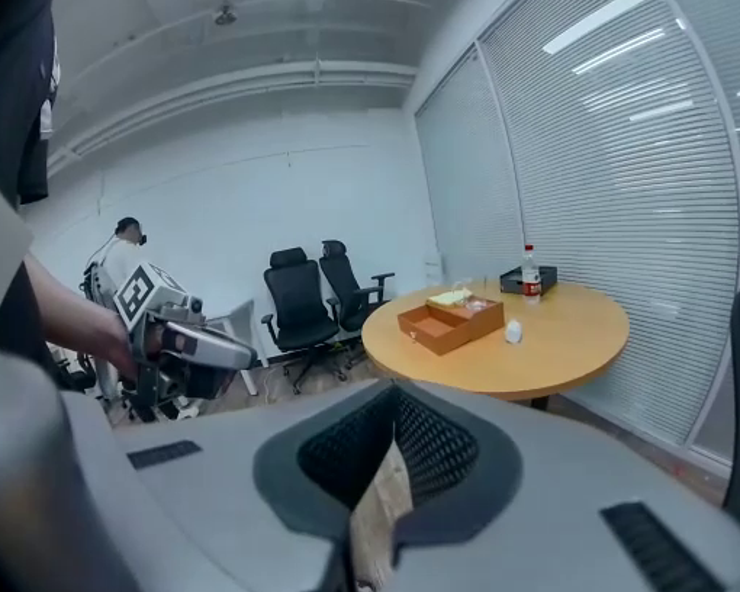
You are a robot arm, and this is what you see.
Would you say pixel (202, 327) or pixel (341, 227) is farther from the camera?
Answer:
Pixel (341, 227)
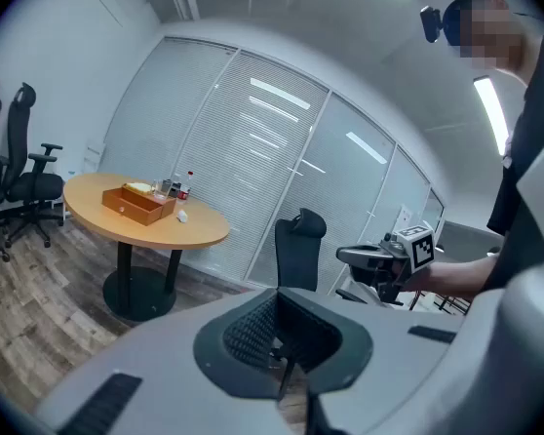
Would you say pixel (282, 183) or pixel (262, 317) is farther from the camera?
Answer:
Pixel (282, 183)
